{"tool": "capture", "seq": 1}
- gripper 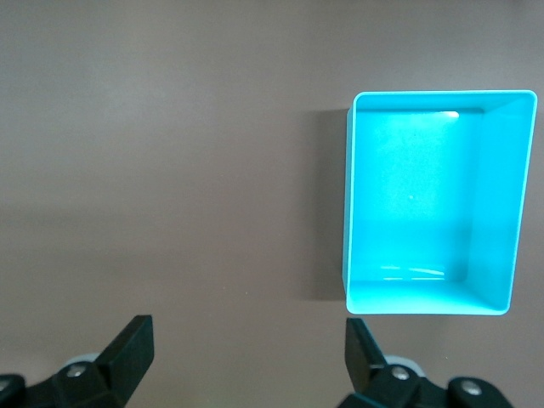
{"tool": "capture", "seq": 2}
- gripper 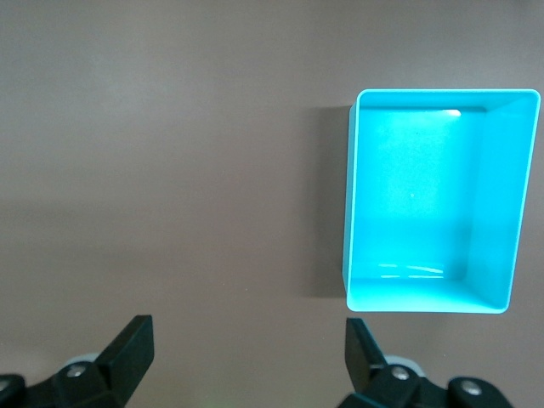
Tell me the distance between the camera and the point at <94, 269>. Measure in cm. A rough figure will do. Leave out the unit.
60
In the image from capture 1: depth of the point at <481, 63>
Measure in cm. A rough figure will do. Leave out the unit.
52
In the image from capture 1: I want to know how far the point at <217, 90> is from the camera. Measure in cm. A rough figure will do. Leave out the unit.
54
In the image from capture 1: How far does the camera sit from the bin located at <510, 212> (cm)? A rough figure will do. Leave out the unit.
47
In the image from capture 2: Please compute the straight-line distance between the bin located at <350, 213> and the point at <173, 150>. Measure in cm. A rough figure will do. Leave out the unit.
31
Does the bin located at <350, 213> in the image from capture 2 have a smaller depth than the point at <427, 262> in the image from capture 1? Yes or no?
yes
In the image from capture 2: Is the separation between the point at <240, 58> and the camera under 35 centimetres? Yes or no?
no
